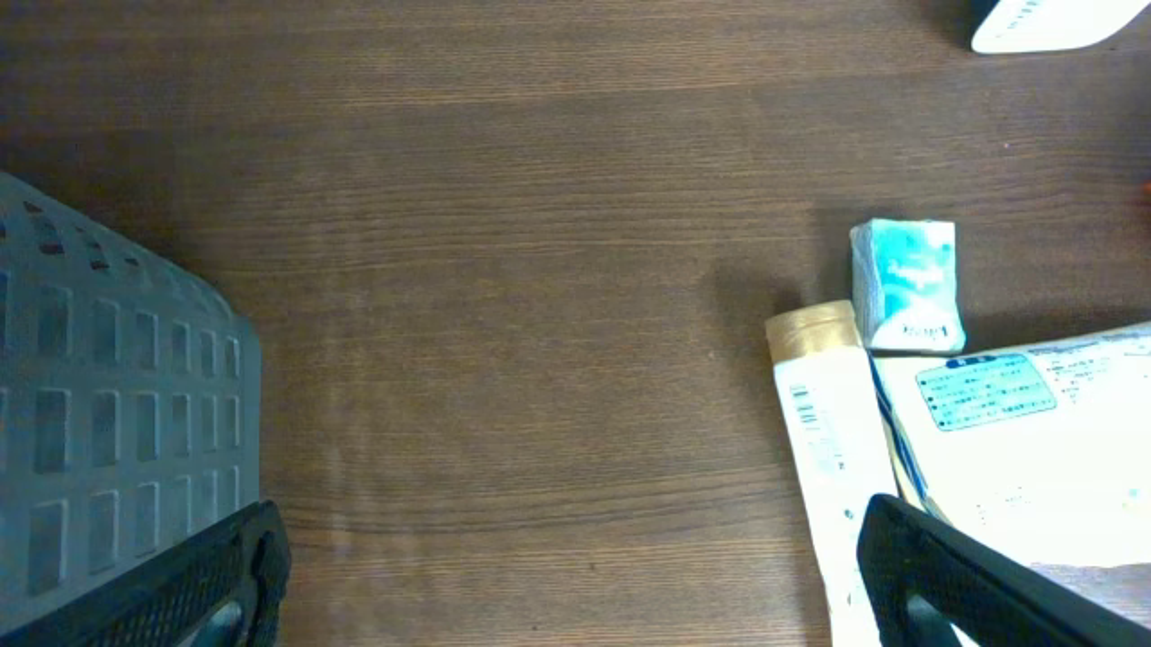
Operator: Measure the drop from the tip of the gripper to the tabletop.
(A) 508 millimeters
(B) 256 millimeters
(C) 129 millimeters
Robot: (B) 256 millimeters
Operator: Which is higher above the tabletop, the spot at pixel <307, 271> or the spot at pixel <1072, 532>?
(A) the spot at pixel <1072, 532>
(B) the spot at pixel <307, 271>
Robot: (A) the spot at pixel <1072, 532>
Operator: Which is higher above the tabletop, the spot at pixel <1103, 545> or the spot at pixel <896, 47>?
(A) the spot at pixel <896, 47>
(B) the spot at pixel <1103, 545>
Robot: (B) the spot at pixel <1103, 545>
